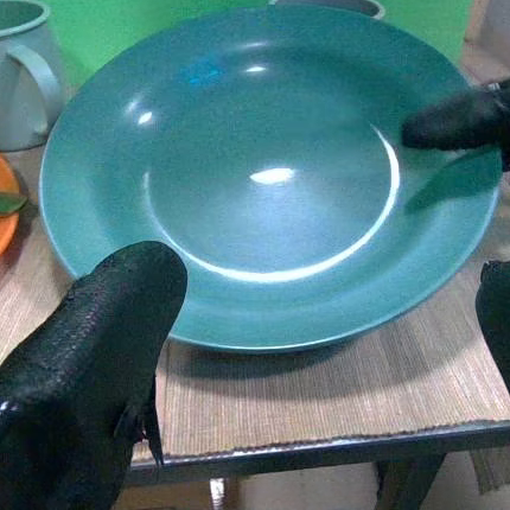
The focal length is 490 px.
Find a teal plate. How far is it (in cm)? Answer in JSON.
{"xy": [233, 140], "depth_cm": 27.5}
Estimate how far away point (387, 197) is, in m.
0.247
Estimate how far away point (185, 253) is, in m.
0.235
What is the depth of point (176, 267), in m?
0.098
